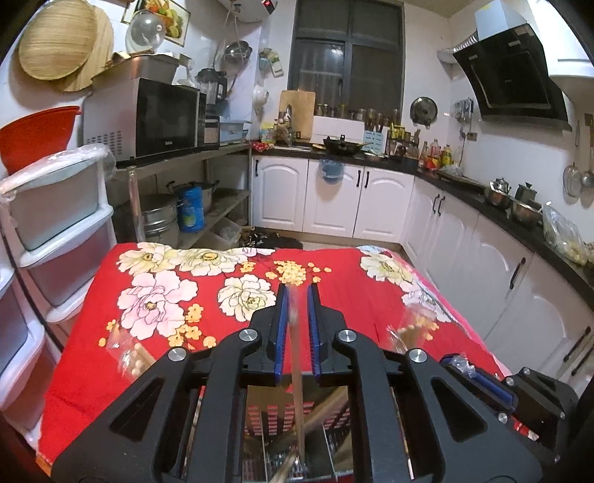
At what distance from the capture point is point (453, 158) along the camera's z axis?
5.429ft

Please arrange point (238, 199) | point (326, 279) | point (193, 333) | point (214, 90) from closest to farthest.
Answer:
point (193, 333), point (326, 279), point (214, 90), point (238, 199)

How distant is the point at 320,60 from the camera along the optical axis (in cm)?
181.7

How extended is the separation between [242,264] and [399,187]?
1.48 meters

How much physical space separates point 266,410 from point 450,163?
7.122 feet

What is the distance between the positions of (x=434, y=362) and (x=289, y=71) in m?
2.37

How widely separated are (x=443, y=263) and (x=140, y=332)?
1355 mm

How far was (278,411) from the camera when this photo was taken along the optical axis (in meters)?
0.15

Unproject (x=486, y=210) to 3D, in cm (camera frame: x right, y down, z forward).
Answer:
(82.3, -11.4, 73.6)

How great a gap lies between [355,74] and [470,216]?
1.79m

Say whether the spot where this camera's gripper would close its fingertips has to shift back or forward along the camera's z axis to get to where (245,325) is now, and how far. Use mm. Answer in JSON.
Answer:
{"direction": "forward", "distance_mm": 217}

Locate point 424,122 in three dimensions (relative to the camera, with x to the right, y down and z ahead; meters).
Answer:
(1.238, -1.112, 1.759)

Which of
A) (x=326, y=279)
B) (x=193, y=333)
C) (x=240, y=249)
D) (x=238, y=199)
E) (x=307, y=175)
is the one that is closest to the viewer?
(x=193, y=333)

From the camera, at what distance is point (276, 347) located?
73 mm

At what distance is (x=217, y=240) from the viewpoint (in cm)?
125.3

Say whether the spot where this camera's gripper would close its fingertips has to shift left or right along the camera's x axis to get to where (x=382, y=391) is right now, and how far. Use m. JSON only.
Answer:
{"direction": "right", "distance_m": 0.024}

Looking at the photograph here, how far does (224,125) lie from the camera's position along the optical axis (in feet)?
3.83

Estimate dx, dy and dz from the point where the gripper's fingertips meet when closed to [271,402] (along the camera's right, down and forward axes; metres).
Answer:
(-0.019, 0.094, 0.014)

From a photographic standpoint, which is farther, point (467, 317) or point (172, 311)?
point (467, 317)

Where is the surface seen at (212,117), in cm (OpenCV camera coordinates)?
(-41.0, -58.7, 96.3)

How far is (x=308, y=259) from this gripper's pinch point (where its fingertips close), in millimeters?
405

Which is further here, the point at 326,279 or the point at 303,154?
the point at 303,154

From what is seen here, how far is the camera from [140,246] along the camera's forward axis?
1.555 ft

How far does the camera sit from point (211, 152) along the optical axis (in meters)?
0.97

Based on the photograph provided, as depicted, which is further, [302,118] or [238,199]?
[302,118]

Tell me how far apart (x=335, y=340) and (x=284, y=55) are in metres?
2.38

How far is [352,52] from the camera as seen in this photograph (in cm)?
169.8
